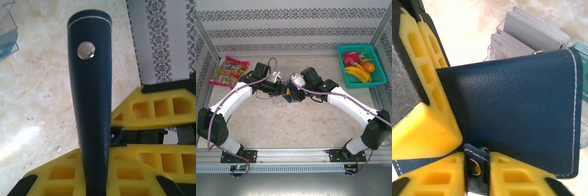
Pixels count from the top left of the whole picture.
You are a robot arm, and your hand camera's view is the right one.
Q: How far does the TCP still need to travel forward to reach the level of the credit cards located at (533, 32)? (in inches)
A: That'd be 6.1 in.
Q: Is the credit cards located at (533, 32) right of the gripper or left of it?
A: That's right.
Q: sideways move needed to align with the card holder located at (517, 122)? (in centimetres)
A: From here, 1.9 cm right.
